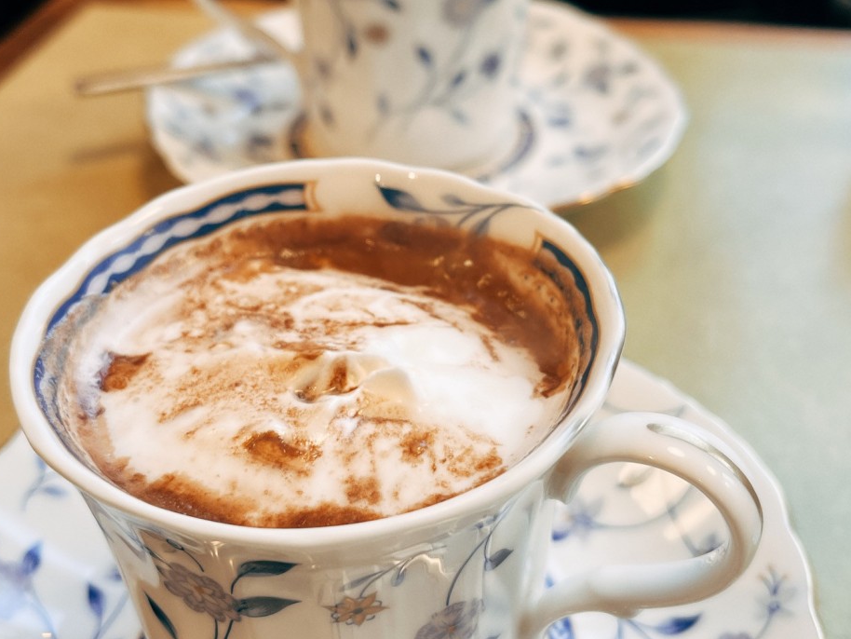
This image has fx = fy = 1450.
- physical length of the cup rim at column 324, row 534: 9.1 cm
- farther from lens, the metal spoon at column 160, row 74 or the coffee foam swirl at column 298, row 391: the metal spoon
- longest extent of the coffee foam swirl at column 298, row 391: 7.8 cm
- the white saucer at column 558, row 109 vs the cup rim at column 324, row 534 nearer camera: the cup rim
